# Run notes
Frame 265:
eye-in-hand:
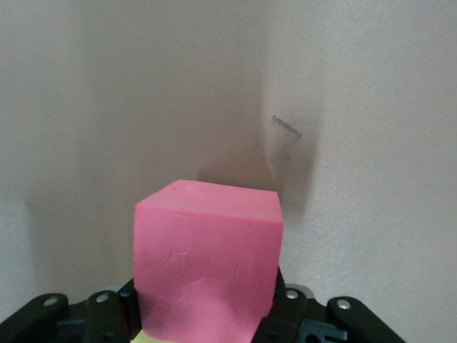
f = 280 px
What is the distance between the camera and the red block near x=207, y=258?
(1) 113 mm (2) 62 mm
1
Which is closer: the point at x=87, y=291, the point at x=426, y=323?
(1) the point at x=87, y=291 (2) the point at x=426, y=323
2
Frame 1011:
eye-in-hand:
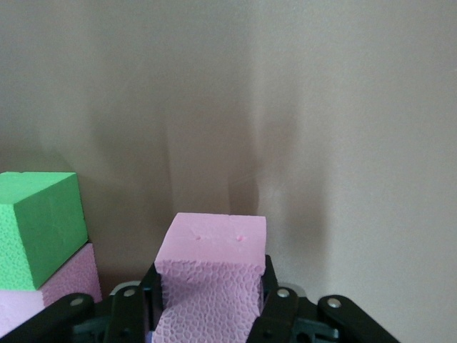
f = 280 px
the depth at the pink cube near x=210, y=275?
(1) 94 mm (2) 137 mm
2
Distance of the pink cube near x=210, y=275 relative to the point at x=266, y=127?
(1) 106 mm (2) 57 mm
1
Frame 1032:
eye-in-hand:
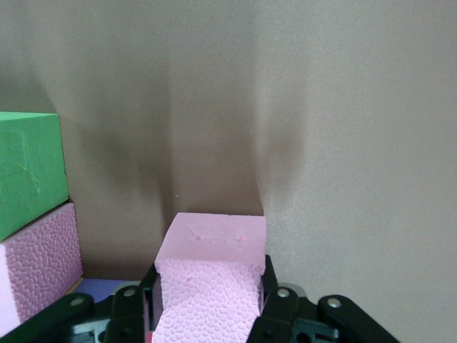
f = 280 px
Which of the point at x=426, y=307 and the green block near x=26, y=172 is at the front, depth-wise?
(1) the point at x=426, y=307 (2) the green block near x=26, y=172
2
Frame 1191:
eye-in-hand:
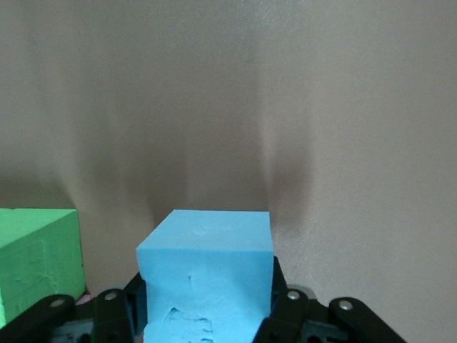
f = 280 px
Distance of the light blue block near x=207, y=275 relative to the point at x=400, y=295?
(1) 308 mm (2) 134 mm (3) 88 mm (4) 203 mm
2
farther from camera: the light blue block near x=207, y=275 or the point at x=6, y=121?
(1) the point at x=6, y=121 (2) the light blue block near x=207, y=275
1
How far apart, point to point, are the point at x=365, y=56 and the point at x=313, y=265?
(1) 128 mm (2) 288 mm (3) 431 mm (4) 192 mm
1
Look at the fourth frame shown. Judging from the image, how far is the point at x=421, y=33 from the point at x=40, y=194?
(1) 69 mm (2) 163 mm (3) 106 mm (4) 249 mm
4
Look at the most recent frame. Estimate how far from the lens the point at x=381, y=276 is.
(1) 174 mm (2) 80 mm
1
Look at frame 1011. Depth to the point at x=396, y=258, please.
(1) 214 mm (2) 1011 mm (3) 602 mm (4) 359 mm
1
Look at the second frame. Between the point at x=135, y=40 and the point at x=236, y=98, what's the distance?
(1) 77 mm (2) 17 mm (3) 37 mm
1
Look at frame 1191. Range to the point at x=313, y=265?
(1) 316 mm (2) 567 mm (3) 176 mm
3
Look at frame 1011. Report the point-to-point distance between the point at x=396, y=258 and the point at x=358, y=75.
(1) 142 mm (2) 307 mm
1
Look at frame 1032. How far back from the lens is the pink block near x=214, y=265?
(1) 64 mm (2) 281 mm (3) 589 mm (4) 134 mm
4
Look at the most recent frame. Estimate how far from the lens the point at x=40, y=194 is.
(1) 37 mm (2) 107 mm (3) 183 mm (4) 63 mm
3
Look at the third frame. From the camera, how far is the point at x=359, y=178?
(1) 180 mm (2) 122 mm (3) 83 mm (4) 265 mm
1
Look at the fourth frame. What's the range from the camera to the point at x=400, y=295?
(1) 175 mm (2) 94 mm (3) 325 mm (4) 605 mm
1
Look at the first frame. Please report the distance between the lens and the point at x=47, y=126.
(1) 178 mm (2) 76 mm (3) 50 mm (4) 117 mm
1
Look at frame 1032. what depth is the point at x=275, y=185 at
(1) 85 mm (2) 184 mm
2
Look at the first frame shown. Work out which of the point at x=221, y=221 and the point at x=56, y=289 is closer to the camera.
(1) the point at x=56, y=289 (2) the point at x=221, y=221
2
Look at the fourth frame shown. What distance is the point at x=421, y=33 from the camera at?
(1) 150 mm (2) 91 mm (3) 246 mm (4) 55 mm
1
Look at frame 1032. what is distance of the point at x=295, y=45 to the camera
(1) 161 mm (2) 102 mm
1
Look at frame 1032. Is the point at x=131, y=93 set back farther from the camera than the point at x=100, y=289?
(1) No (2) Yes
1
